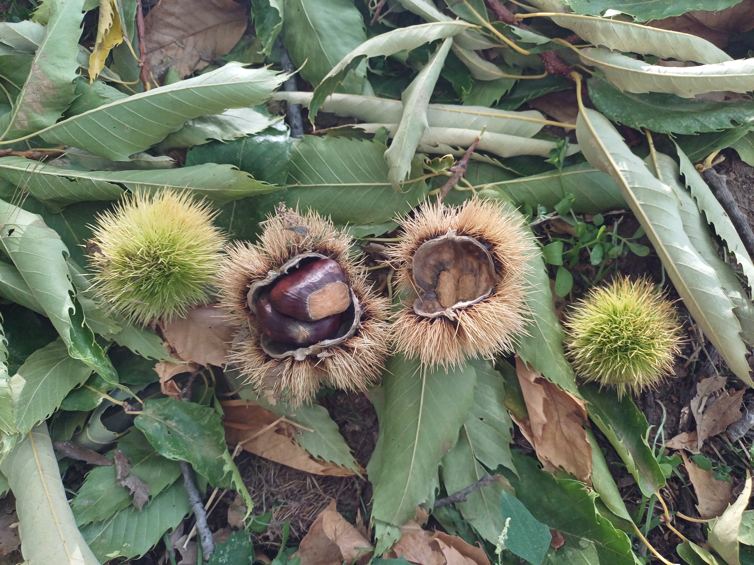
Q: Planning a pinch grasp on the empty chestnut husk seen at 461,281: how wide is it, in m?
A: In reality, the empty chestnut husk seen at 461,281 is 0.060 m wide.
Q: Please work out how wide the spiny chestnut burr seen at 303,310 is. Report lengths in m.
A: The width across the spiny chestnut burr seen at 303,310 works out to 0.064 m.
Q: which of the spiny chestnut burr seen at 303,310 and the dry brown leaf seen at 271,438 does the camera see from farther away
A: Between the spiny chestnut burr seen at 303,310 and the dry brown leaf seen at 271,438, the object deeper in the scene is the dry brown leaf.
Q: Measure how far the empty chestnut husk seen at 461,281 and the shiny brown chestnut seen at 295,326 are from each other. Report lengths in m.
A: Between the empty chestnut husk seen at 461,281 and the shiny brown chestnut seen at 295,326, the distance is 0.064 m.
